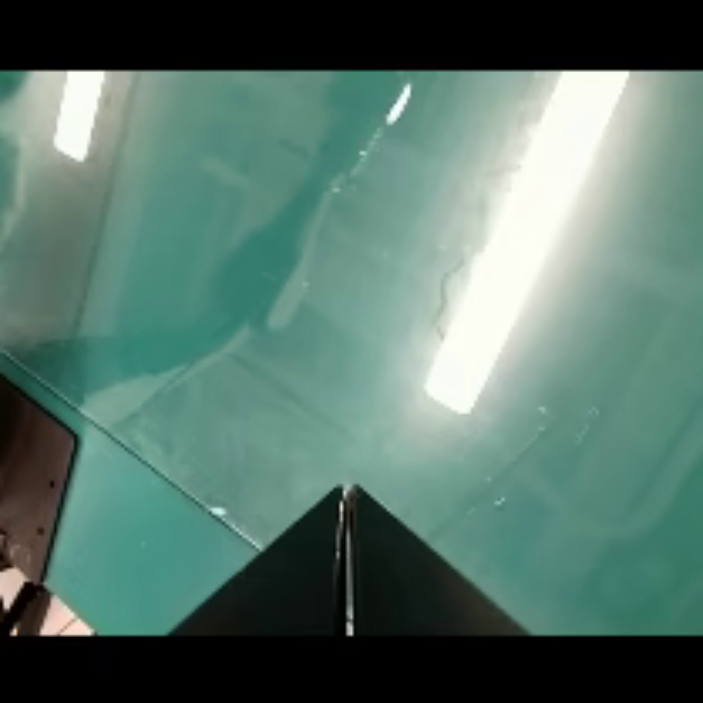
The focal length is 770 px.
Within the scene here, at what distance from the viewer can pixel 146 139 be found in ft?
1.77

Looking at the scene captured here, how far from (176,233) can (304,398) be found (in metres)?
0.15

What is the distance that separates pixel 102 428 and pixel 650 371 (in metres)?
0.41

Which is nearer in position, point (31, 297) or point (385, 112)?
point (385, 112)

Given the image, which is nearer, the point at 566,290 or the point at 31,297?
the point at 566,290

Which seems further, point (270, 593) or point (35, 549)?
point (35, 549)

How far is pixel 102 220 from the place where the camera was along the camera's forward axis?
57.3cm

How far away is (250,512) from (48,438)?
21.2cm

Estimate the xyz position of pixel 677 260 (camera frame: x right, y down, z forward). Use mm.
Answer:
(158, -44, 388)

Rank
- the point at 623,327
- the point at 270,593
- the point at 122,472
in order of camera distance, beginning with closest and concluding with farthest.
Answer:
the point at 270,593, the point at 623,327, the point at 122,472

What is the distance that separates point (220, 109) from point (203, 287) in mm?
117

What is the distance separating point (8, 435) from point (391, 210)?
1.378 feet

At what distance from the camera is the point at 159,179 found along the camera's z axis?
538 mm

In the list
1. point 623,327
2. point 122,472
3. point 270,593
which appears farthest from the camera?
point 122,472

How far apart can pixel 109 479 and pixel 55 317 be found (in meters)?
0.14

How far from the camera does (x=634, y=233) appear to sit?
1.296ft

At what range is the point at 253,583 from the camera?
11.6 cm

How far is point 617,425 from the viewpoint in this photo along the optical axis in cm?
41.3

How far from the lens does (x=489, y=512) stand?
18.04 inches

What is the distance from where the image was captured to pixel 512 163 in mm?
418

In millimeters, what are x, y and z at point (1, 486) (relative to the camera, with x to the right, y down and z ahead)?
(-320, 123, 684)

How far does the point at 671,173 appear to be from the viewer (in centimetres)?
38.4

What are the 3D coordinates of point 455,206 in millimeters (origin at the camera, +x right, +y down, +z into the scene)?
(57, -80, 436)
